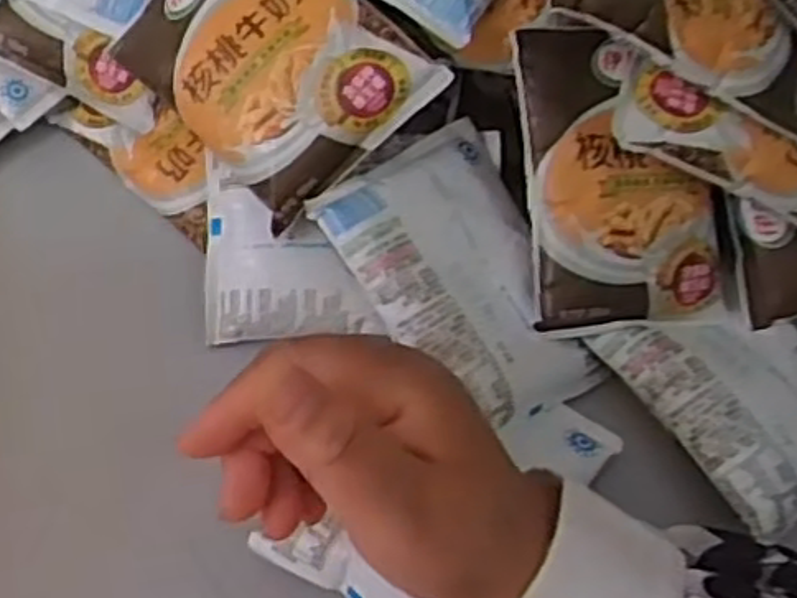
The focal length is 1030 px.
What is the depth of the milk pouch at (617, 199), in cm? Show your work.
Edges: (596, 29), (627, 326)
Physical span: about 12.5 cm
Apparent span = sqrt((627 - 596)^2 + (326 - 29)^2) = 299 px
Depth = focal length * physical span / apparent span = 1030 * 12.5 / 299 = 43.1 cm
